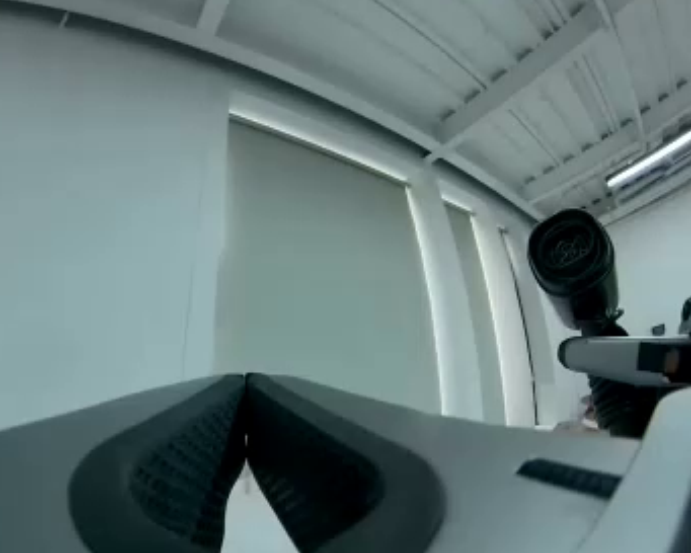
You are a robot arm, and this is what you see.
depth check: the spot at pixel (349, 23) vs the spot at pixel (381, 152), which is farther
Answer: The spot at pixel (381, 152)
Which of the spot at pixel (331, 73) or the spot at pixel (102, 71) is the shorter distance from the camera?
Answer: The spot at pixel (102, 71)
Between the spot at pixel (523, 116) and the spot at pixel (325, 23), what's closest to the camera?
Answer: The spot at pixel (325, 23)
distance from camera to the spot at pixel (161, 357) in m?
Answer: 0.96 meters
So how far is the spot at pixel (161, 357) from the spot at pixel (523, 116) in m?
Answer: 3.55 meters
